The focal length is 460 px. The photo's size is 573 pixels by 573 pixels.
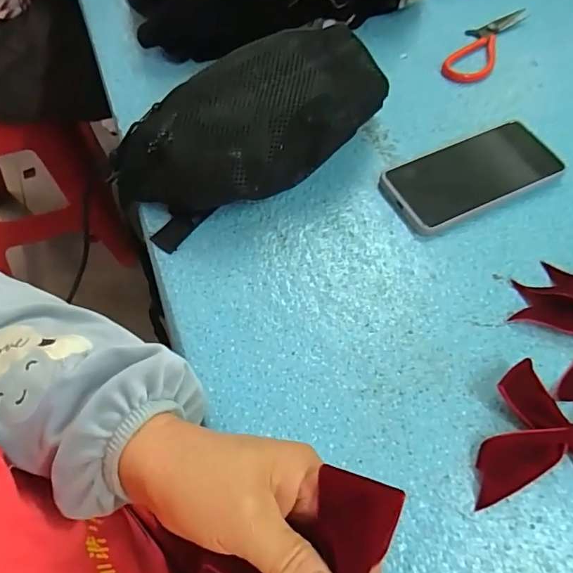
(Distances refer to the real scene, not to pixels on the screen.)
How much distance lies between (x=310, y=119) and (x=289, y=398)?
0.717 feet

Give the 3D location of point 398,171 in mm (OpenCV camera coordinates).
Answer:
(104, -107, 443)

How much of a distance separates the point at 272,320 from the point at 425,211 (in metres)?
0.169

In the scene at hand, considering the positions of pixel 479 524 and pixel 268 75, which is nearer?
pixel 479 524

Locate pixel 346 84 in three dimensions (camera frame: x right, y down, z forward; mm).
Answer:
(51, -174, 410)

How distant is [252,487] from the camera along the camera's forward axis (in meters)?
0.203

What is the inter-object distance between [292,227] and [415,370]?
0.531 ft

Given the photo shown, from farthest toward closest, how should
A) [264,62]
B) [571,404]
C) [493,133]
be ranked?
[493,133] > [264,62] > [571,404]

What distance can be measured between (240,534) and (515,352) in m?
0.265

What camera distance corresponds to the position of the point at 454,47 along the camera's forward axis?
1.818 feet

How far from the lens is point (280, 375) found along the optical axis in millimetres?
348

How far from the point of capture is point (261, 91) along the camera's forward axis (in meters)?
0.372

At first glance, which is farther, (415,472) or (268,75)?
(268,75)

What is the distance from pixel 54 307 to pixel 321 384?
19.3 cm

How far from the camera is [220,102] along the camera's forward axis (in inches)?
14.80

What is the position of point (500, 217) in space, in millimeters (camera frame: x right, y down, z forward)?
(192, -62, 430)

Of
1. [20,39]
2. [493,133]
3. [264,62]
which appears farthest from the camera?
[20,39]

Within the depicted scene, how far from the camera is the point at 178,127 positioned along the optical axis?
38.4 cm

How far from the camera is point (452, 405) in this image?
341mm

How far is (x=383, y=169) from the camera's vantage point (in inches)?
17.95

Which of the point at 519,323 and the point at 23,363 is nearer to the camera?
the point at 23,363

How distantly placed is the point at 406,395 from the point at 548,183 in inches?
10.17

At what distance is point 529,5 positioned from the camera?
58.9cm
